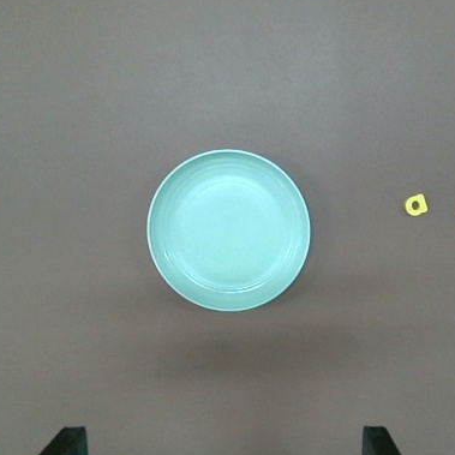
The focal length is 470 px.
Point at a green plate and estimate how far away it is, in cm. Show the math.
Pixel: (229, 226)
Opposite edges: (148, 230), (309, 230)
Span in pixels = 309 - 148 = 161 px
True span ≈ 19.6 cm
Distance = focal length · true span / span in pixels = 470 · 19.6 / 161 = 57.2 cm
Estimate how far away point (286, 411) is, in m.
0.640
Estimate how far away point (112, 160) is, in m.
0.576
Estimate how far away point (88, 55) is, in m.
0.552
